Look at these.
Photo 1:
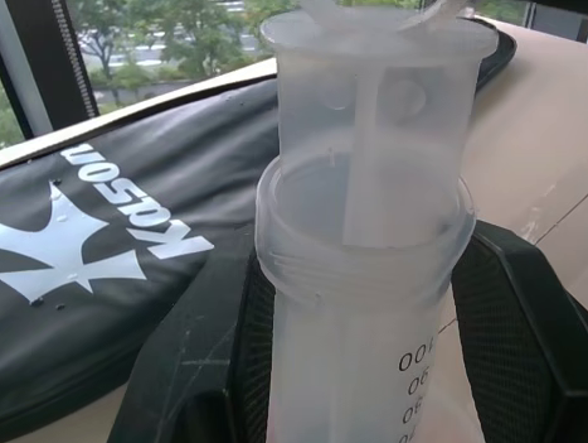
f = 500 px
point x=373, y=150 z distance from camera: 8 cm
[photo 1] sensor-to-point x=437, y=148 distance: 8 cm
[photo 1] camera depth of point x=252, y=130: 30 cm
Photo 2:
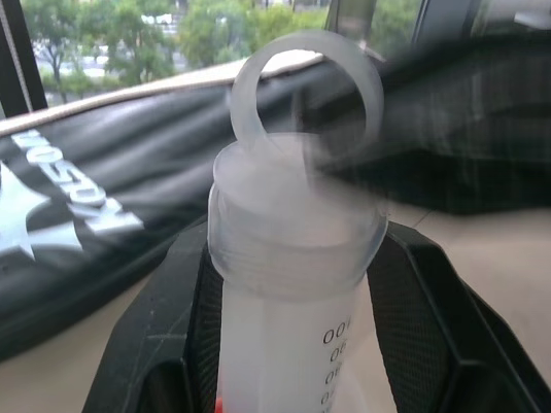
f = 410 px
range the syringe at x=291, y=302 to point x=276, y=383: 3 cm
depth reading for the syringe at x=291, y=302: 8 cm
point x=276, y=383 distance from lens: 10 cm
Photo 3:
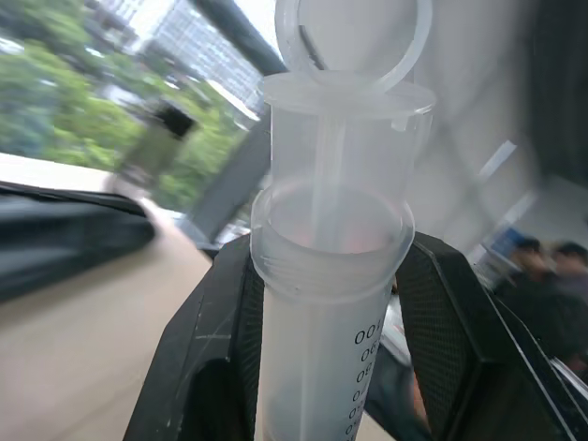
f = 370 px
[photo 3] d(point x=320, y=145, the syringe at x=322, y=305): 4 cm
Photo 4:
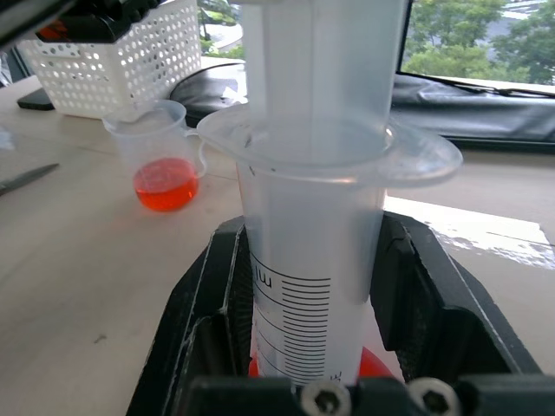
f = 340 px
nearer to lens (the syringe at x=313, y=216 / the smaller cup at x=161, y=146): the syringe
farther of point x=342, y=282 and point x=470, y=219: point x=470, y=219
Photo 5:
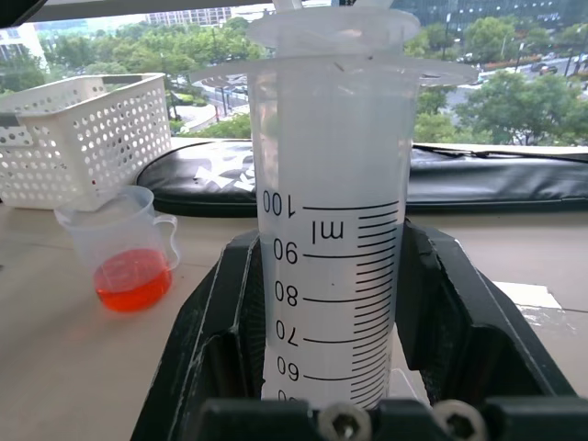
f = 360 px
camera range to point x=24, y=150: 40 cm
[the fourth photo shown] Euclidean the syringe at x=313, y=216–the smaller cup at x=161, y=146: 25 cm
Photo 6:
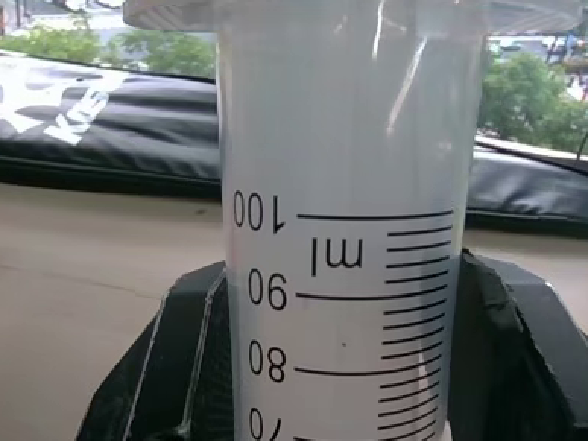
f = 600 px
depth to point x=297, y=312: 8 cm
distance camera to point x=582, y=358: 7 cm
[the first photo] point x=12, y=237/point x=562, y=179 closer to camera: point x=12, y=237
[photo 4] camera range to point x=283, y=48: 6 cm
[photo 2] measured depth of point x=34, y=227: 21 cm
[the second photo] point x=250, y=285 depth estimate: 8 cm
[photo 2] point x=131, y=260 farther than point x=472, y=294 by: 14 cm
